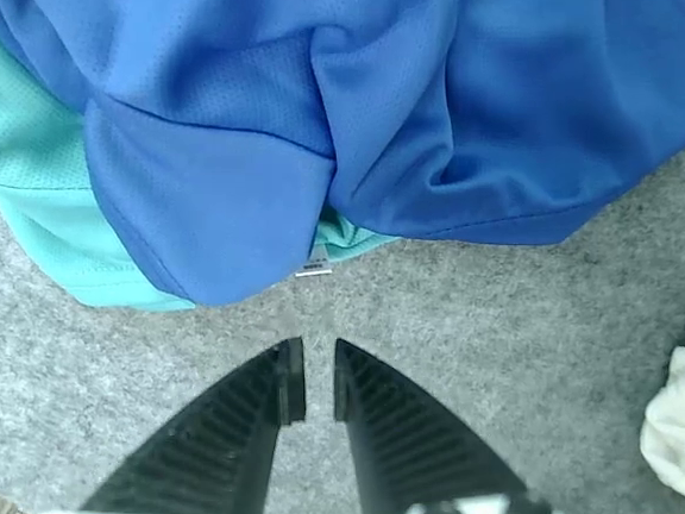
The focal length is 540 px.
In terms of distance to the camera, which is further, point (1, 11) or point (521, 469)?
point (521, 469)

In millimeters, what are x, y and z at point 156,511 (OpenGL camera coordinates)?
(-27, -37, -78)

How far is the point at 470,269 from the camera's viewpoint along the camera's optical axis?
21.8cm

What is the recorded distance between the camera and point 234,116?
0.138 m

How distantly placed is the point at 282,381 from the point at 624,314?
16.7cm

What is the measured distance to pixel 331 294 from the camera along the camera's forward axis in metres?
0.220

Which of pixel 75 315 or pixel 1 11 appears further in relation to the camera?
pixel 75 315

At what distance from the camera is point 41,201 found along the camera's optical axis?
0.163 metres

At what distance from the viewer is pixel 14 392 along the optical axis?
0.231 metres

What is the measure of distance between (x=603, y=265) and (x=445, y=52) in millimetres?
115

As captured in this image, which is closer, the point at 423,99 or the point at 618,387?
the point at 423,99

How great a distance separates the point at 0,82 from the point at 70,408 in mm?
150

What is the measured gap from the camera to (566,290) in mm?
221

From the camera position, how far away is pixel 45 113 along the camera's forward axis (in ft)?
0.491

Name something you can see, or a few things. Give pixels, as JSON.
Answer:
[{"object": "blue shirt", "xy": [432, 96]}]

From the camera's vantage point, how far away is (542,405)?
0.237 meters

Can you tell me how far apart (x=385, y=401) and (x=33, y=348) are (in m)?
0.186

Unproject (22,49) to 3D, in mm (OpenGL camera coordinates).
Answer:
(-79, 51, -133)
